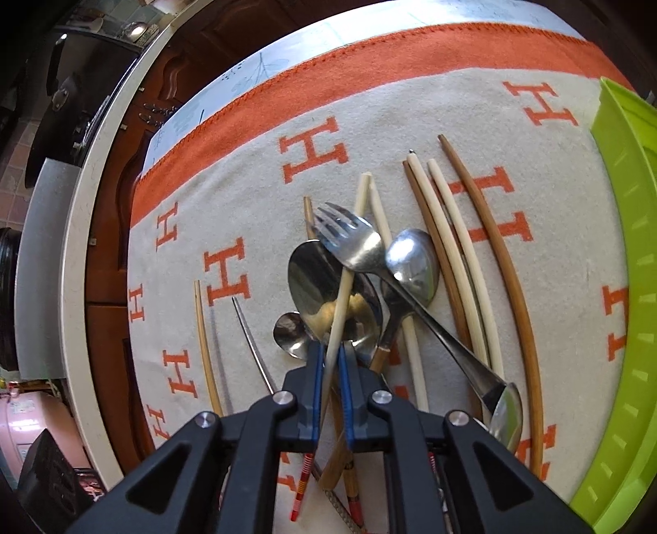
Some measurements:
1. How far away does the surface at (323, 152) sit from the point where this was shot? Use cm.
It's 14.9 centimetres away.
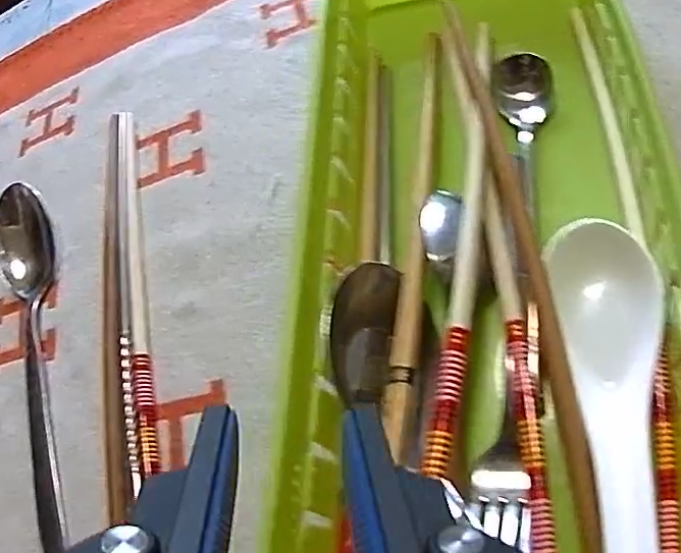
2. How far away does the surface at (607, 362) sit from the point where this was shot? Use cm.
It's 17.6 centimetres away.
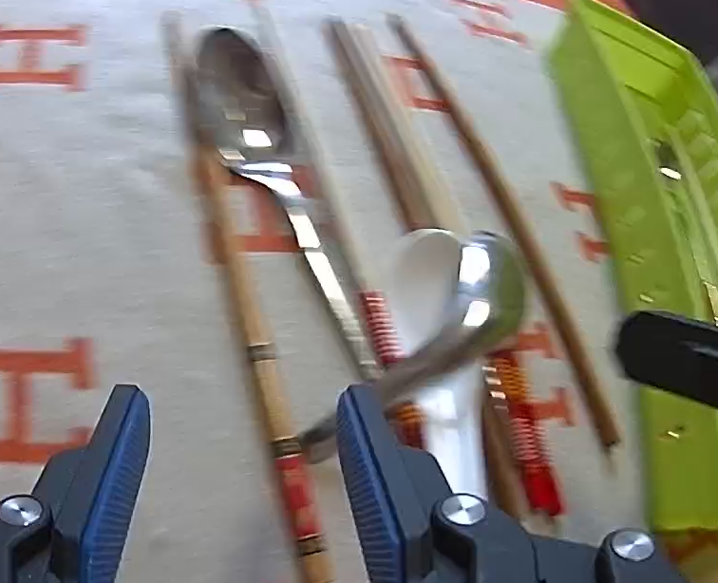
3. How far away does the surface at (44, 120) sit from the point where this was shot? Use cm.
It's 19.1 centimetres away.
